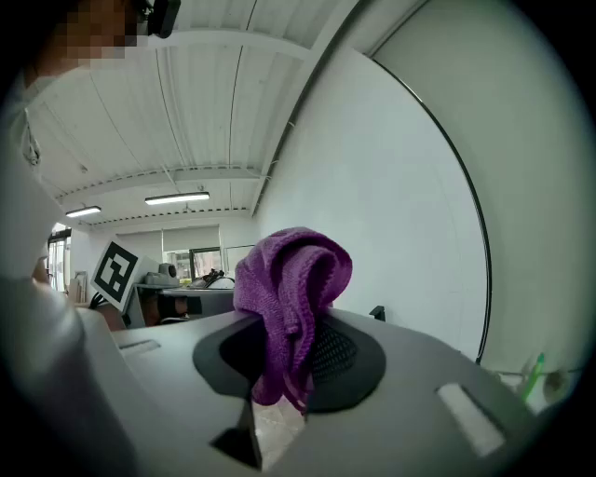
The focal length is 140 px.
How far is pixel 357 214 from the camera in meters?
0.851

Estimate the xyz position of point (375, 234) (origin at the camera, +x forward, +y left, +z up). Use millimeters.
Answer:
(739, -443, 10)

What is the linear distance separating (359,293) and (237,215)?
461.7 cm

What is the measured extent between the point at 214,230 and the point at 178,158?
10.009ft

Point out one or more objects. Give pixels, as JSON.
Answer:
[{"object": "purple knitted cloth", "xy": [290, 280]}]

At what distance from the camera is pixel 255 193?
10.567ft

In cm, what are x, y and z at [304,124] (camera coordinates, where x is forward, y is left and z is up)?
(130.2, -7.0, 122.2)

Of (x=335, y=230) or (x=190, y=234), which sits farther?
(x=190, y=234)

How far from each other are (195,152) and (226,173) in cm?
68.9

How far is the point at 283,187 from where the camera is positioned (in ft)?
6.619

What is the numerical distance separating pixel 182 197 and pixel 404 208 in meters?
3.157

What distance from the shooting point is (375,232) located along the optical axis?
73.8 centimetres

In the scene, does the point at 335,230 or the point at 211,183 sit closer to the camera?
the point at 335,230

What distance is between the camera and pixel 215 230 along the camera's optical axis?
4448 mm

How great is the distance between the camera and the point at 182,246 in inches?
154.67

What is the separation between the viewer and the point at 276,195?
2.372 meters

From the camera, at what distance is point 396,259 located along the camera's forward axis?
63.0cm

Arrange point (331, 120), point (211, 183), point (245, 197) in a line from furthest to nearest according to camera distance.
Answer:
point (245, 197), point (211, 183), point (331, 120)
